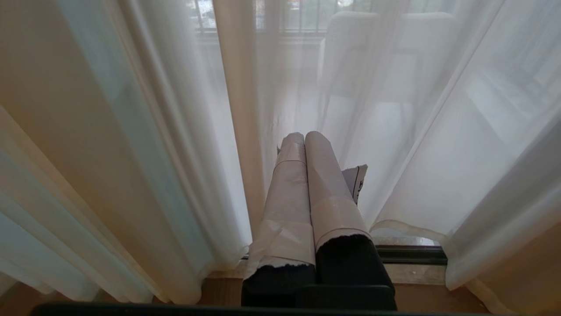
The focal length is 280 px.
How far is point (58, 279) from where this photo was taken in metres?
1.033

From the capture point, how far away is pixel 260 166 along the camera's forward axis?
769mm

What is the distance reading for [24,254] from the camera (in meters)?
0.933

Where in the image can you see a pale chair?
[385,43]

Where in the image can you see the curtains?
(438, 132)

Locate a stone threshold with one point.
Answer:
[417,272]

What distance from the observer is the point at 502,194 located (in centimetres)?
73.3
